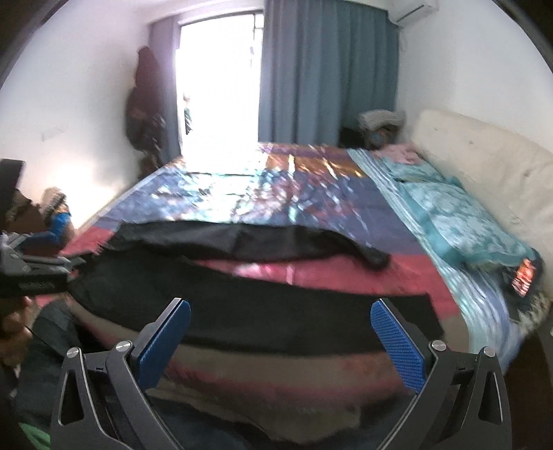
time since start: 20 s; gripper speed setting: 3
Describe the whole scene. A bed with a multicoloured cover stands in a white-walled room, and black pants are laid out across it. A bright window with blue-grey curtains is at the back, and a pale padded headboard is on the right. Two gripper fingers with blue pads reach in from the bottom of the view.
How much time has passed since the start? 20 s have passed since the start.
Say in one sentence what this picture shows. A pair of black pants lies spread out on a bed in a bright bedroom, with two gripper fingers in the foreground.
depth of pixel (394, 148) The camera is 137.4 cm from pixel (394, 148).
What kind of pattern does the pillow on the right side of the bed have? A light, swirly pattern on teal
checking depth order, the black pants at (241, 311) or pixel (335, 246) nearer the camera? the black pants at (241, 311)
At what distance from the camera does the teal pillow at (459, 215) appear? It's about 55.4 cm away.
